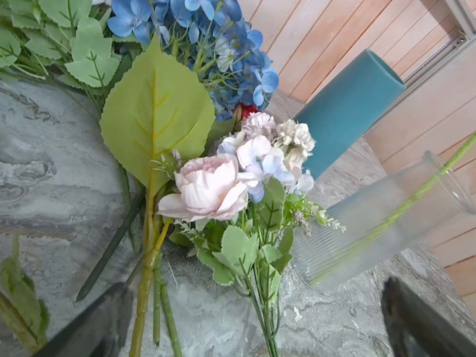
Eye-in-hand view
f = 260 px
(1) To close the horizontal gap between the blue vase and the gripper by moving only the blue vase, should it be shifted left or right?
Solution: left
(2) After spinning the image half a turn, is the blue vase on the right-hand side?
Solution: no
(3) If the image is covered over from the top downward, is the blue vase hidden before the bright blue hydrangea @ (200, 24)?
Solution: no
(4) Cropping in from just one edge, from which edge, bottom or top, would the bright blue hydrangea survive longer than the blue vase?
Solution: bottom
